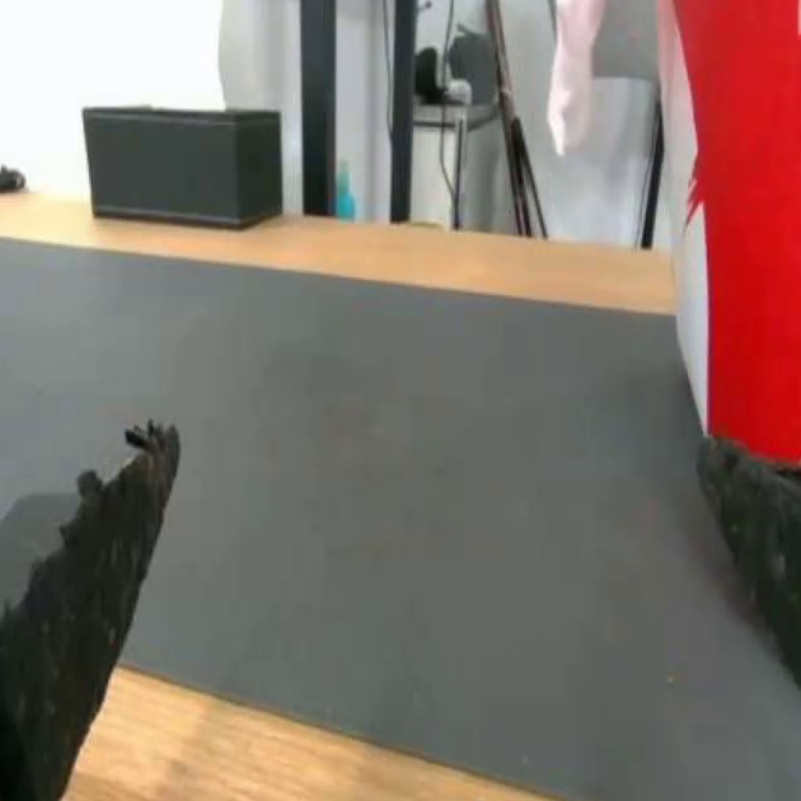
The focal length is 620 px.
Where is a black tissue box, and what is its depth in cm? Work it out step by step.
Pixel: (168, 165)
Edge pixels: (87, 164), (279, 170)
Size in the image = √((279 - 87)² + (170 - 164)²) = 192 px
Real size ≈ 23.0 cm
Depth = focal length × real size / size in the image = 620 × 23.0 / 192 = 74.3 cm
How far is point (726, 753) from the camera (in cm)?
19.9
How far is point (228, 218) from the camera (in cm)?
72.3
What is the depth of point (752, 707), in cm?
21.3
